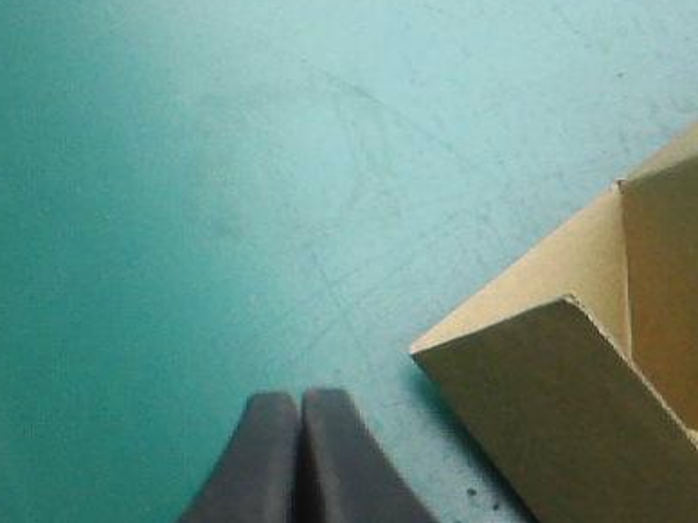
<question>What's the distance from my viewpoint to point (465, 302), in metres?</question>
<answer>0.369</answer>
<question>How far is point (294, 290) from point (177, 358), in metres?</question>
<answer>0.056</answer>
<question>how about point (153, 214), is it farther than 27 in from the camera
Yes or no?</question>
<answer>No.</answer>
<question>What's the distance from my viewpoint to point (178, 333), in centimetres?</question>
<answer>36.6</answer>
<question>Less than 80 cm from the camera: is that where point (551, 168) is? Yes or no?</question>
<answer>Yes.</answer>
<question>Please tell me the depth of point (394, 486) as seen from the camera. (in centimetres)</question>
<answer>9.2</answer>
